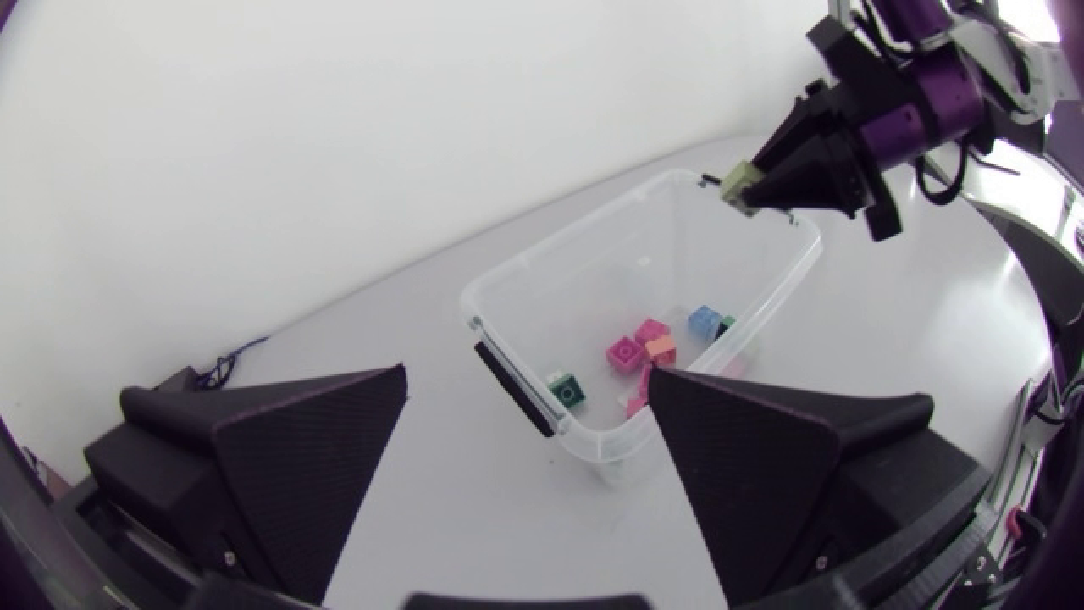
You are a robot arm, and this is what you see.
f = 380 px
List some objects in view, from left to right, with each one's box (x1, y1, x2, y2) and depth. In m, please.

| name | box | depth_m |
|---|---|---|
| clear plastic container | [462, 171, 821, 478] | 0.425 |
| pink toy block | [606, 337, 645, 374] | 0.411 |
| pink toy block | [635, 319, 671, 346] | 0.429 |
| pink toy block | [645, 336, 676, 364] | 0.388 |
| blue toy block | [688, 305, 723, 342] | 0.411 |

